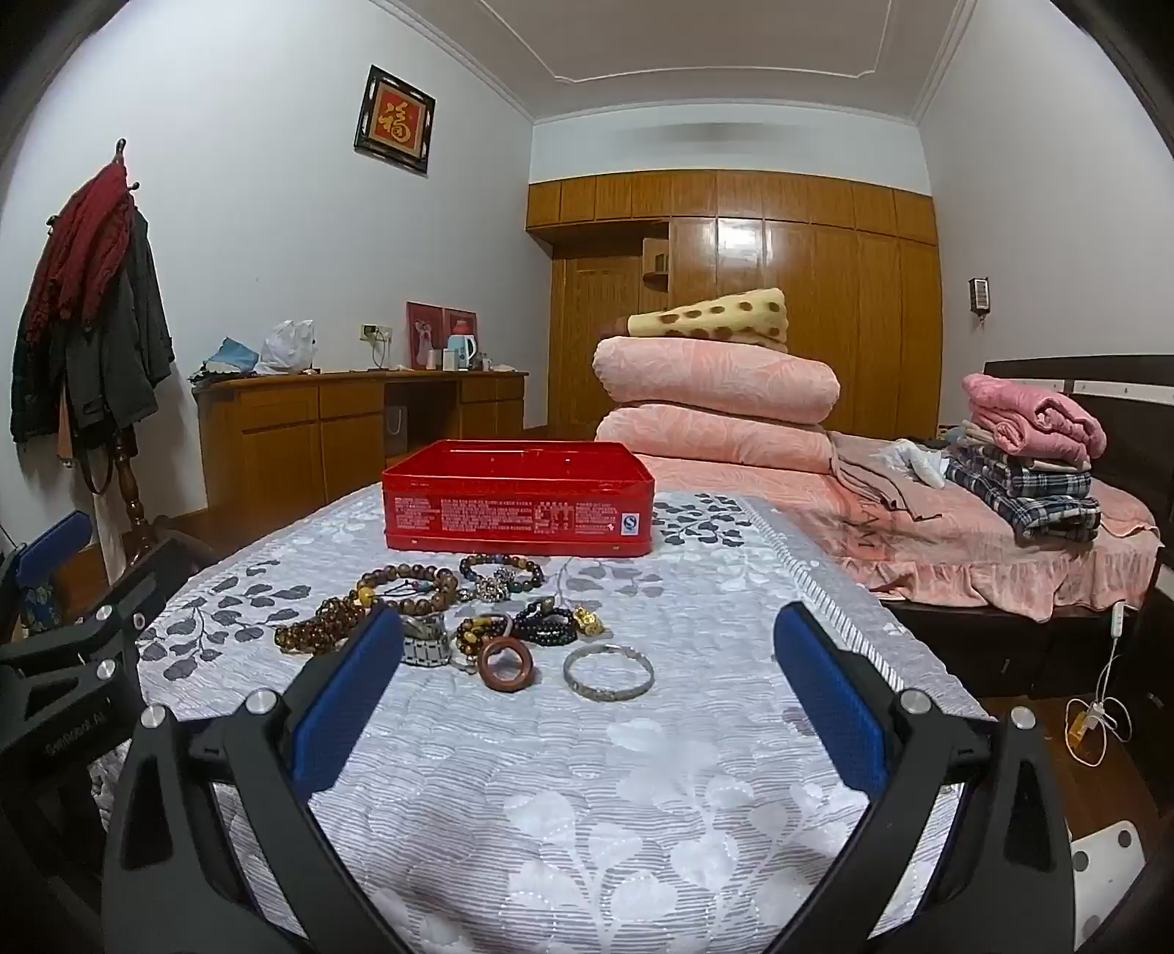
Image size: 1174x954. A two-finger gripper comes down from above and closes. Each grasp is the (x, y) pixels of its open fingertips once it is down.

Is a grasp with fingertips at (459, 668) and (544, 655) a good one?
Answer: Yes

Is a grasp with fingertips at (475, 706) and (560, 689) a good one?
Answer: No

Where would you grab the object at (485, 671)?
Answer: [[464, 674], [543, 661]]

